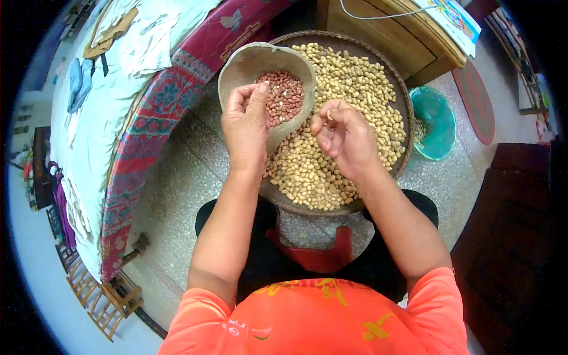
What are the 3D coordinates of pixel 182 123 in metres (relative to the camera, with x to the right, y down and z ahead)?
(-0.514, -0.286, 0.769)

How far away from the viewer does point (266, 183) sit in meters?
0.465

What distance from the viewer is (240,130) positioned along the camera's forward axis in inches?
9.16

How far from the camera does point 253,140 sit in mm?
236

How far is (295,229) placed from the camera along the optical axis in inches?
30.40

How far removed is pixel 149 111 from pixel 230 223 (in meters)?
0.354

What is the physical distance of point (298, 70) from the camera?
37.3 centimetres

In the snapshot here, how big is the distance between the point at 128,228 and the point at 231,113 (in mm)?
720

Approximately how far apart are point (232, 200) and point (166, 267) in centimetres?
105.8

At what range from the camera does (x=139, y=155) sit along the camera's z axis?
0.401m

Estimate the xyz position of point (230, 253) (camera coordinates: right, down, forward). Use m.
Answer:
(-0.087, 0.115, 0.260)

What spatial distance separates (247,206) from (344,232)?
56.3 cm

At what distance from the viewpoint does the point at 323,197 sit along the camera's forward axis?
0.437 meters

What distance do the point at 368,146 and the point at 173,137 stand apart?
898 millimetres

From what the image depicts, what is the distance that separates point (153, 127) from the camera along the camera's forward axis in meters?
0.387

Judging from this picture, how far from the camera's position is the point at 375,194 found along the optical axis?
0.239 meters

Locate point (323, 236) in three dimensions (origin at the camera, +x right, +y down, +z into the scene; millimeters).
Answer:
(165, 243, 758)

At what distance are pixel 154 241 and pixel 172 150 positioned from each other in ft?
1.868
